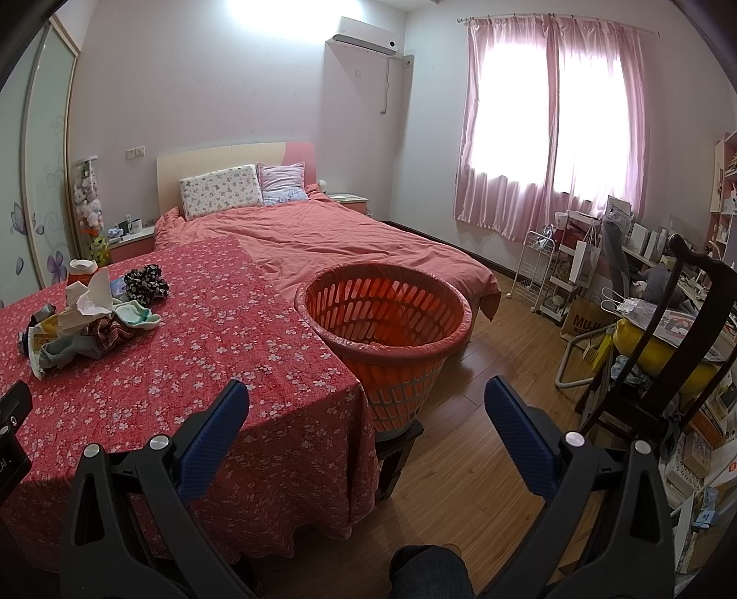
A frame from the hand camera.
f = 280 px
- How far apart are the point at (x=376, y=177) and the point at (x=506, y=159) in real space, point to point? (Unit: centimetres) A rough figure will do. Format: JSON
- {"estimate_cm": 150}
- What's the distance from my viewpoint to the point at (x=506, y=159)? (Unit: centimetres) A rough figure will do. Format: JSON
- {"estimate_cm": 201}
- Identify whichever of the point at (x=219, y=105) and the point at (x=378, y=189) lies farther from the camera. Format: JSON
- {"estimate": "point at (x=378, y=189)"}
